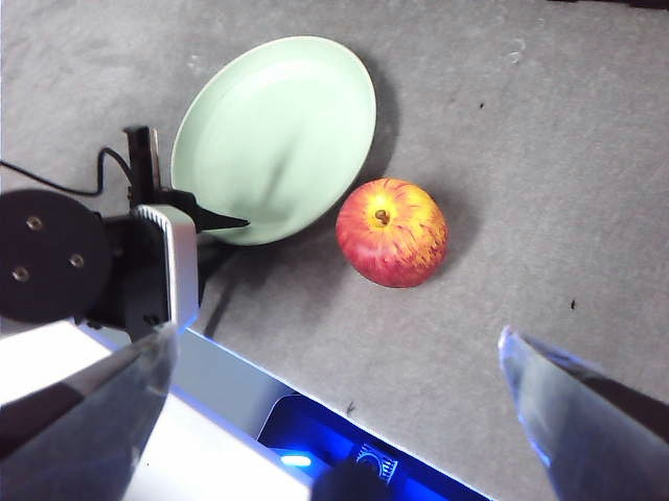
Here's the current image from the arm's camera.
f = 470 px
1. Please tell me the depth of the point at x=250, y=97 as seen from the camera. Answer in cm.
The camera is 46.5 centimetres from the point at x=250, y=97.
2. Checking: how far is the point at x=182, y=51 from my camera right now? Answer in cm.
52.6 centimetres, roughly.
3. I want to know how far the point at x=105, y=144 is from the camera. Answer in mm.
Roughly 523 millimetres.
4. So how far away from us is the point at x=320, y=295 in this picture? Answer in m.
The depth is 0.371 metres.
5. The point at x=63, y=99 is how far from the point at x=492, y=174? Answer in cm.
Estimated: 52.6 centimetres.
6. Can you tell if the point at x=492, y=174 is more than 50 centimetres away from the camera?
no
